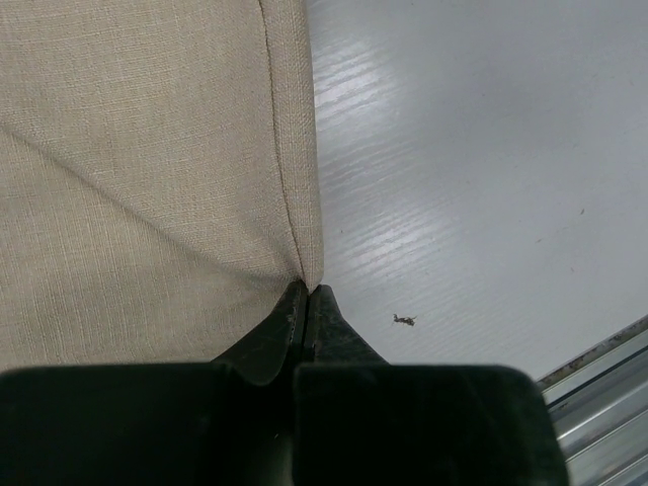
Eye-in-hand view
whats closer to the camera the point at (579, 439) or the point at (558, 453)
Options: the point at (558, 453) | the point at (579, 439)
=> the point at (558, 453)
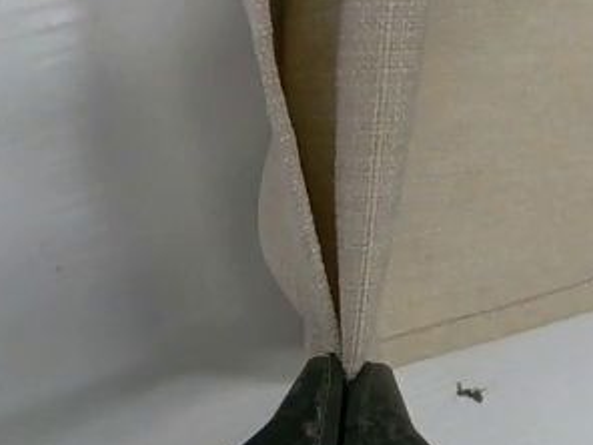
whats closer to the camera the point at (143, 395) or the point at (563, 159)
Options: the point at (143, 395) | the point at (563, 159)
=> the point at (143, 395)
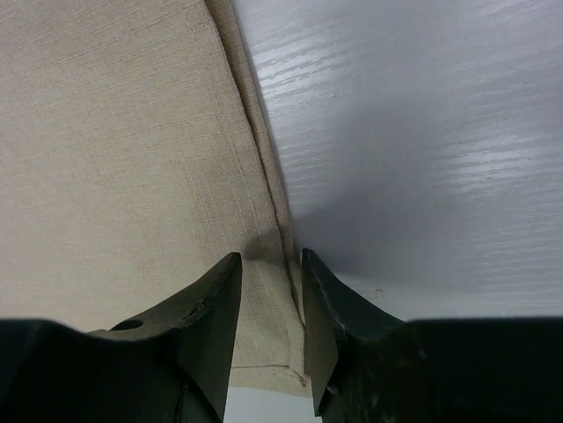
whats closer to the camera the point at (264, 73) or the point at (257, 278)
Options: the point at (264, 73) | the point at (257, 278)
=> the point at (264, 73)
